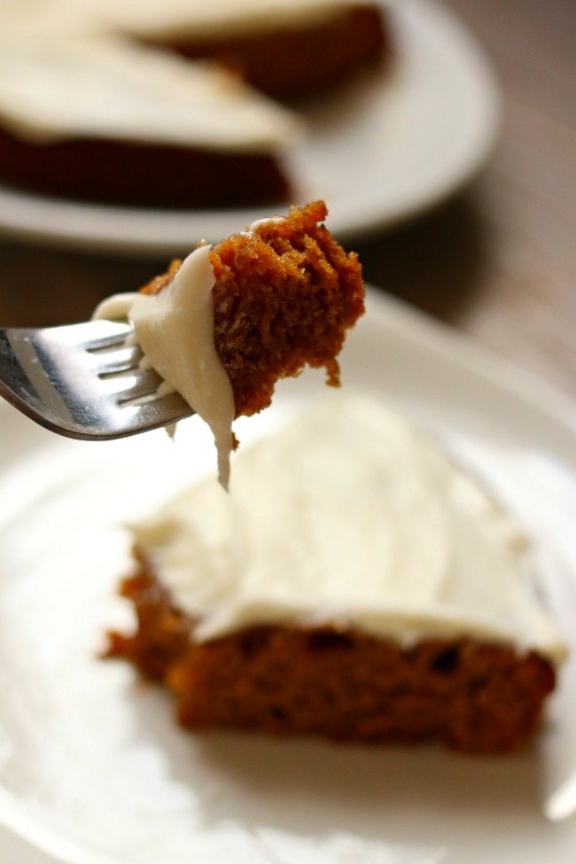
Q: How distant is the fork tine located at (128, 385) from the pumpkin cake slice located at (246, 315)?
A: Around 2.3 centimetres
